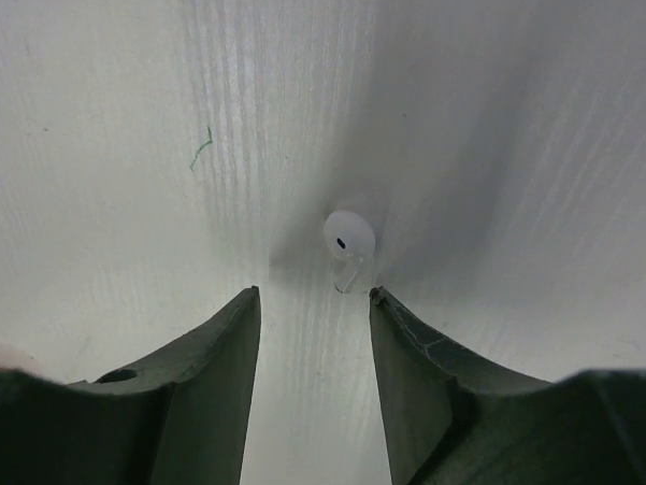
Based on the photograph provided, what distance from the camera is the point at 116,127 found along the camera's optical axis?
134 mm

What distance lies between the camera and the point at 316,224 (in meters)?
0.14

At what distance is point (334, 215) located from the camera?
0.14 meters

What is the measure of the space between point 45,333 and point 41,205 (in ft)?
0.27

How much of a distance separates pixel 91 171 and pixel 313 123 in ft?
0.27

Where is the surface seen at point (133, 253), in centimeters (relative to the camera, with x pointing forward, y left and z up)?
(16.4, 7.4, -0.4)

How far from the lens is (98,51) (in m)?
0.12

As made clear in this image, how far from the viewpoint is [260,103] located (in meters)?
0.12

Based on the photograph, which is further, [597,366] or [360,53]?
[597,366]

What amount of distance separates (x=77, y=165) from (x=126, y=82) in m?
0.04

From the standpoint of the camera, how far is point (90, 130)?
0.447 ft

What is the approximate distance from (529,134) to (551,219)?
0.03 m

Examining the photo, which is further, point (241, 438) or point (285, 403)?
point (285, 403)

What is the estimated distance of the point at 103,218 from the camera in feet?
0.51

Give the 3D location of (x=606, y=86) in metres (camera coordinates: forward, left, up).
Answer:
(0.103, -0.069, 0.038)

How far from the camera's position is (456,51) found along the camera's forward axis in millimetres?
105

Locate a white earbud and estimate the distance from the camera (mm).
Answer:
[348, 237], 141 mm

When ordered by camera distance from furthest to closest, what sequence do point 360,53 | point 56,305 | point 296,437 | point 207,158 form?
1. point 296,437
2. point 56,305
3. point 207,158
4. point 360,53
